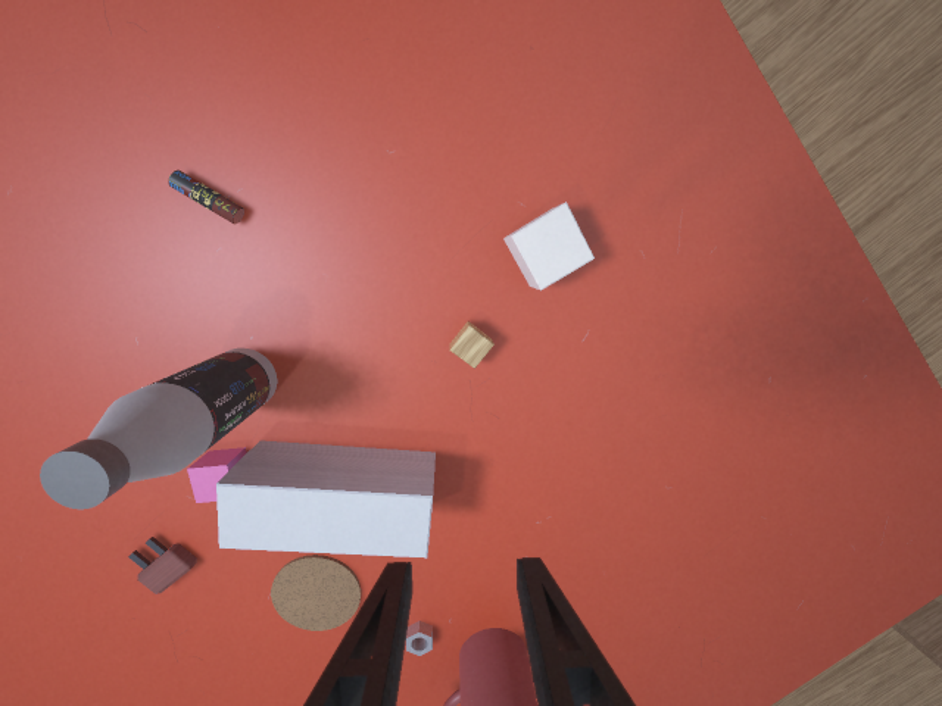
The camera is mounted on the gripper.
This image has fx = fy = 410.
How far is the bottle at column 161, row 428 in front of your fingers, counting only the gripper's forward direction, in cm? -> 12.7 cm
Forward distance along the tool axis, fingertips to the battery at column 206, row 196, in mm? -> 235 mm
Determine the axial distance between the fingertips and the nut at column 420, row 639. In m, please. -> 0.271 m
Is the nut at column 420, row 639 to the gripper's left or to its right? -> left
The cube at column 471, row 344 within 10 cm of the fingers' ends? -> no
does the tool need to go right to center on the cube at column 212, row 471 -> no
